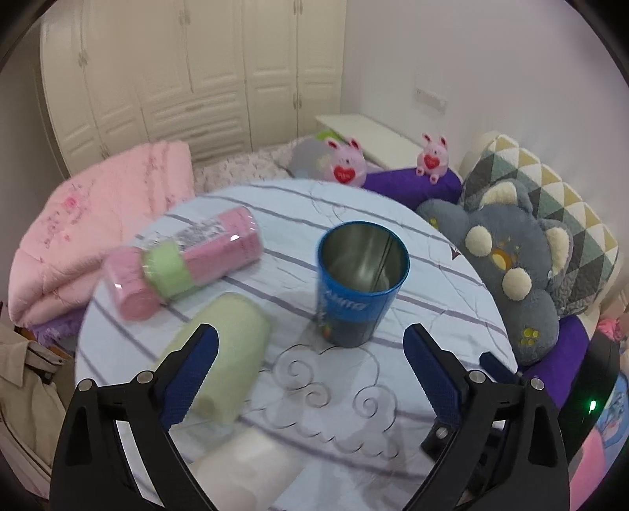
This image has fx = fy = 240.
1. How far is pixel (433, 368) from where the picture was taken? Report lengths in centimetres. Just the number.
7.7
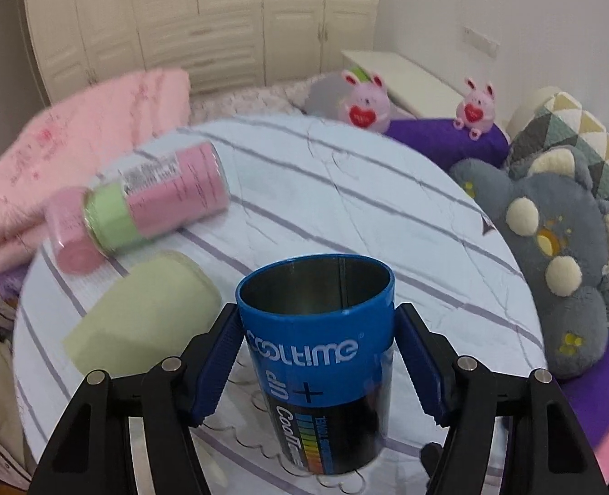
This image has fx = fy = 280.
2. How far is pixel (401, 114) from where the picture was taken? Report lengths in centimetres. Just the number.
88.9
